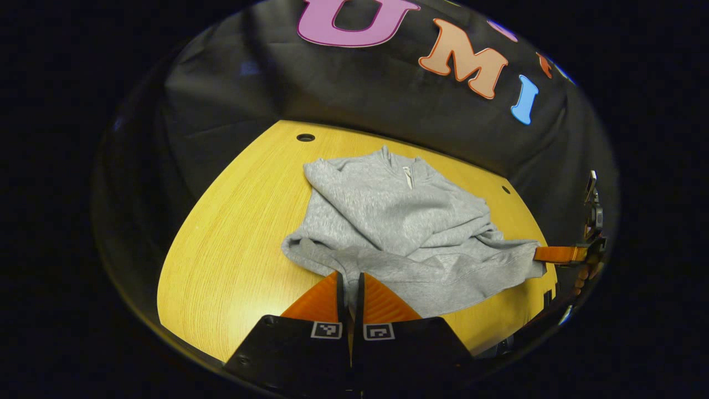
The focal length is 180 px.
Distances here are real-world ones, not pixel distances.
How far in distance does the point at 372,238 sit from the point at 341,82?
0.439 metres

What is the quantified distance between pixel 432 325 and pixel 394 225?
0.204 metres

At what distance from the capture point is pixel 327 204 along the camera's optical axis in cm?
27.2

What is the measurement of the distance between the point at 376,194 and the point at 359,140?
0.330m

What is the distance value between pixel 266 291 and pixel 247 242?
86 mm

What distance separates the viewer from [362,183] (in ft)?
1.097

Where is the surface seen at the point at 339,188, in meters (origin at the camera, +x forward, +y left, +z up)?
(0.268, 0.021, 0.024)

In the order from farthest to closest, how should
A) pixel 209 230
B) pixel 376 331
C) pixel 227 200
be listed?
pixel 227 200
pixel 209 230
pixel 376 331

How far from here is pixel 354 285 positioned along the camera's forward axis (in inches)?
5.14

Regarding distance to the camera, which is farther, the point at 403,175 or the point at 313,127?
the point at 313,127

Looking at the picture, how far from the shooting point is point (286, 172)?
0.345m

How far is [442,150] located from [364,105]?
33.0 centimetres

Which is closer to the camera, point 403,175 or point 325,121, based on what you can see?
point 403,175

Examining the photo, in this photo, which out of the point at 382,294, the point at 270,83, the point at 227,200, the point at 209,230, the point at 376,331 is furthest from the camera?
the point at 270,83

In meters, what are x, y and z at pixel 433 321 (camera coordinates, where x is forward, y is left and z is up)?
(0.063, -0.040, -0.068)

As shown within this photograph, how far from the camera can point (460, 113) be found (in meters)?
0.411

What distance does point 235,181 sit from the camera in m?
0.296

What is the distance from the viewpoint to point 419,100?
15.91 inches

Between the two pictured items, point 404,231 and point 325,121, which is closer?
point 404,231

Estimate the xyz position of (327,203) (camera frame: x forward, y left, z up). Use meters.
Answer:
(0.273, 0.042, -0.002)

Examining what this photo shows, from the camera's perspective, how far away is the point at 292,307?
0.272ft

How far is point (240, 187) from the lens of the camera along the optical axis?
289 mm

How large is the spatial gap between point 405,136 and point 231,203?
1.722 ft
